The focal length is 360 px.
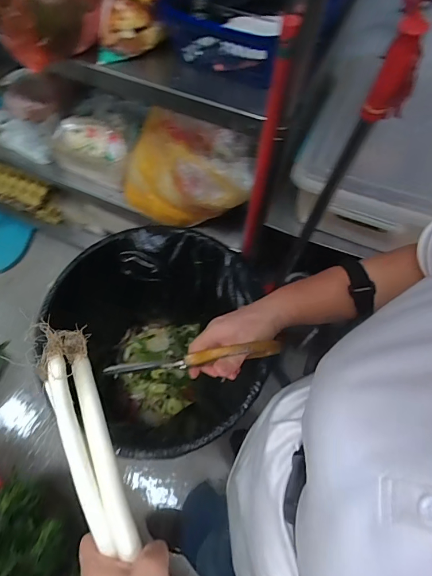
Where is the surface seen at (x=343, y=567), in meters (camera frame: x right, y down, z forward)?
(0.066, 0.145, 0.209)

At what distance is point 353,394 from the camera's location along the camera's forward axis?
0.790ft

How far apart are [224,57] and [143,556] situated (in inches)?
26.91

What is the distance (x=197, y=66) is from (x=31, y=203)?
1061mm

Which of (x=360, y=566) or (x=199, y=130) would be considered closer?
(x=360, y=566)

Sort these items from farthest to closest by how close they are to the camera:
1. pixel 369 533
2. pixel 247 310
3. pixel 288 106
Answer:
pixel 288 106
pixel 247 310
pixel 369 533

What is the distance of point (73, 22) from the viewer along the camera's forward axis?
551mm

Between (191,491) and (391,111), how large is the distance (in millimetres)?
1275

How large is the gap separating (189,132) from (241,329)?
58.8cm

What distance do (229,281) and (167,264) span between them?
162 mm

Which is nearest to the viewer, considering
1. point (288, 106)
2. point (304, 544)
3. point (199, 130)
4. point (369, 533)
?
point (369, 533)

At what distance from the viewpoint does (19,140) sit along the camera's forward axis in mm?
1073

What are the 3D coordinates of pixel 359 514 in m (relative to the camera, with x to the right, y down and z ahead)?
(0.077, 0.122, 0.214)

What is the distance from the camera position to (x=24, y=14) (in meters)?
0.521

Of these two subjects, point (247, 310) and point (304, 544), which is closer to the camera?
point (304, 544)

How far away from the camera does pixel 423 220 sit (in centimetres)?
62.1

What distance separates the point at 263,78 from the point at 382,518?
0.602 meters

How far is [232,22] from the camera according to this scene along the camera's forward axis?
0.608 meters

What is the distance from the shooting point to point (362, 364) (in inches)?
9.70

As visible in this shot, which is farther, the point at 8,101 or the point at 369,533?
the point at 8,101

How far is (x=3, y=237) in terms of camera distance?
5.648 ft

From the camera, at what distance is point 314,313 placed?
1.429ft

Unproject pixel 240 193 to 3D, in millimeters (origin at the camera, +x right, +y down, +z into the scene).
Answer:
(51, -207, 751)
